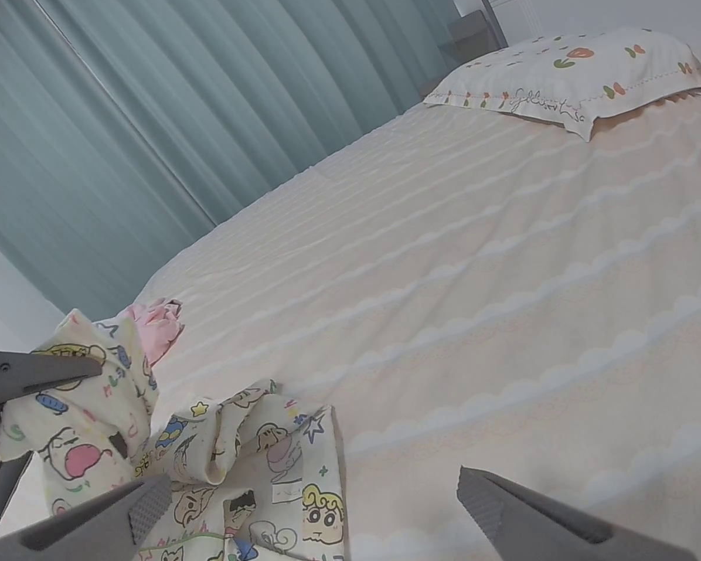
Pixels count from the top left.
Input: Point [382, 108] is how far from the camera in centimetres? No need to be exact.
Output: 143 cm.
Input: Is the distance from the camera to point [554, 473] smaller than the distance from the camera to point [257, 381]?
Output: Yes.
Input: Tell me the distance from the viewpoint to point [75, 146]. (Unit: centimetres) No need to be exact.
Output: 126 cm.
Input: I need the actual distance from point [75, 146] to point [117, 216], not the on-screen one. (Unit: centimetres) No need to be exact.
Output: 50 cm.
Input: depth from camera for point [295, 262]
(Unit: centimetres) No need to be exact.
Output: 52 cm.
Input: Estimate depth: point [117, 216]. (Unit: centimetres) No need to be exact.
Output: 152 cm.
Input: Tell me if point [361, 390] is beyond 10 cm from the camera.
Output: Yes.
